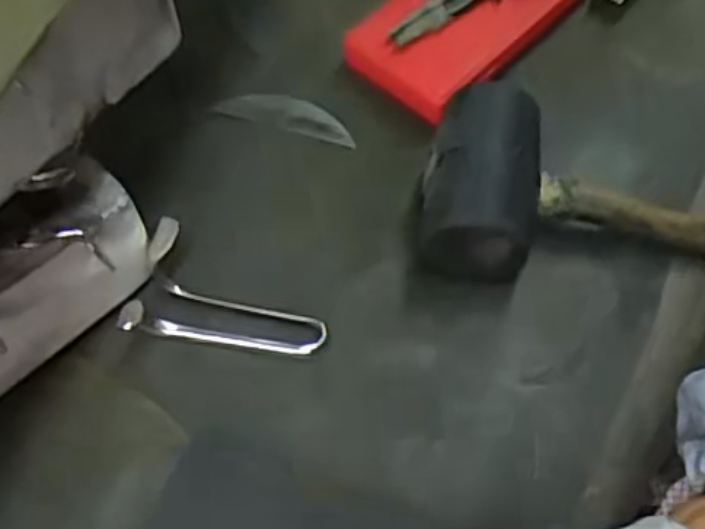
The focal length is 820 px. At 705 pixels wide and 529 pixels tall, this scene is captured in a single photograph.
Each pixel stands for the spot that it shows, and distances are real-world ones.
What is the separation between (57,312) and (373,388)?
189 mm

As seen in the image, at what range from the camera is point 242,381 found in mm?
501

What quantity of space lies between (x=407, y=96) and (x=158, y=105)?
0.588 ft

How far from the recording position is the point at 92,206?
459 mm

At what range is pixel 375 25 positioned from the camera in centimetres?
62.2

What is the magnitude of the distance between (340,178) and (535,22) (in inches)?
8.13

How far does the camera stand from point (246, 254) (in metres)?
0.548

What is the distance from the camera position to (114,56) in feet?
1.388

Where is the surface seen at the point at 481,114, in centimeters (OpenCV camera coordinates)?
(8.2, -9.5, 51.7)

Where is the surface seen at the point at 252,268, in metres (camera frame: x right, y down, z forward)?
(-0.066, 0.003, 0.544)

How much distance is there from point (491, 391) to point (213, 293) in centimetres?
18.6

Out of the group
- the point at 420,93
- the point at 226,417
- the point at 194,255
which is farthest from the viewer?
the point at 420,93

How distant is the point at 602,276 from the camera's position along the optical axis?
0.540m

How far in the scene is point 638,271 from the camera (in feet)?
1.793

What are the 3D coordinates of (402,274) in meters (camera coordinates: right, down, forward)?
(0.033, 0.007, 0.536)

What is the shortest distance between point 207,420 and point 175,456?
0.090ft

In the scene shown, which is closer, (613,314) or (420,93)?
(613,314)

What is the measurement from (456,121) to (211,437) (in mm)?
245

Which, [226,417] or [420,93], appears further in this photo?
[420,93]

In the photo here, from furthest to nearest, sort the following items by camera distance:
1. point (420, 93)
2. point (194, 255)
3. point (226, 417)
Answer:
point (420, 93), point (194, 255), point (226, 417)

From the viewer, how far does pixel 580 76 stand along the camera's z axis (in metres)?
0.608

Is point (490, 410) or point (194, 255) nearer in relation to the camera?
point (490, 410)

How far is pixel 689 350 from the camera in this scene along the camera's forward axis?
1.703ft
